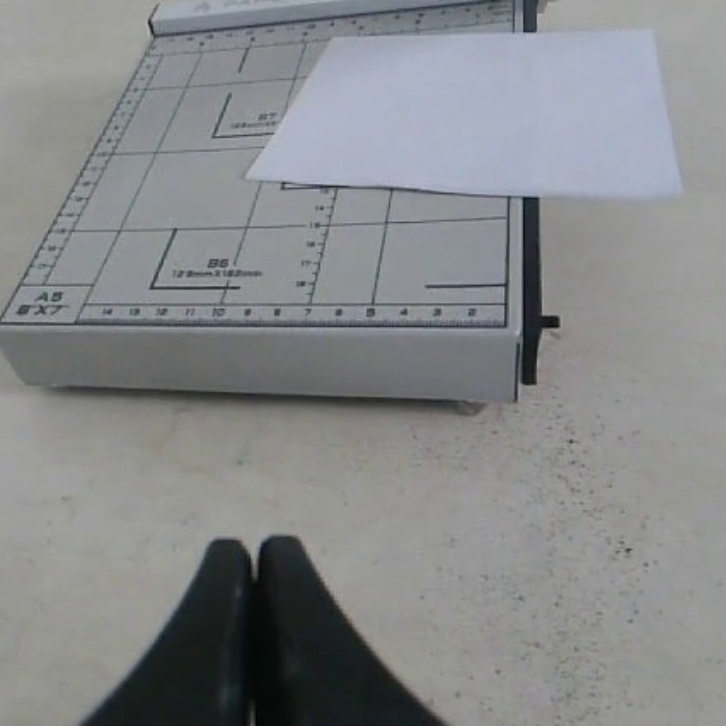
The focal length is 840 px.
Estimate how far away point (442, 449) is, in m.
0.266
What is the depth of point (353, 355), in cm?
26.4
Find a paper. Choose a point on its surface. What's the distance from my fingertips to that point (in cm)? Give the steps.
Where the fingertips would meet: at (253, 595), depth ≈ 12.0 cm
Paper: at (558, 111), depth ≈ 31.0 cm
Forward = object depth - fingertip depth = 31.0 - 12.0 = 19.0 cm
Right of the fingertips ≈ 11.1 cm
Down from the fingertips ≈ -12.7 cm
Straight-line distance = √(forward² + right² + down²) = √(19.0² + 11.1² + (-12.7)²) = 25.4 cm
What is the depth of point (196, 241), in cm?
30.4
